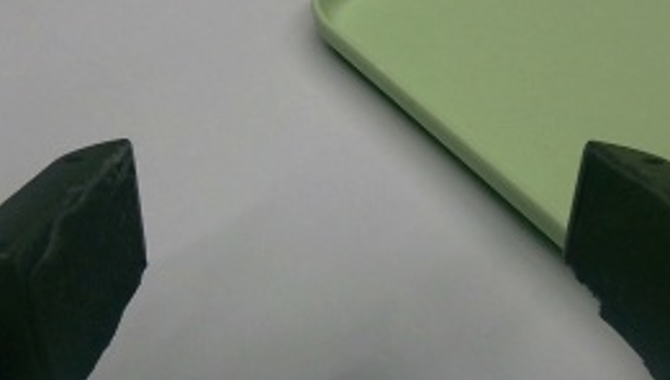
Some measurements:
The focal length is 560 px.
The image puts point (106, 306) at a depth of eight centimetres.
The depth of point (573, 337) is fourteen centimetres.
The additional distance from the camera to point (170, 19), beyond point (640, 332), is fifteen centimetres.
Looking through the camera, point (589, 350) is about fourteen centimetres away.
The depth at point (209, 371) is fourteen centimetres.
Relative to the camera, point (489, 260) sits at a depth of sixteen centimetres.
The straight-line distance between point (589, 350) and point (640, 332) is six centimetres.
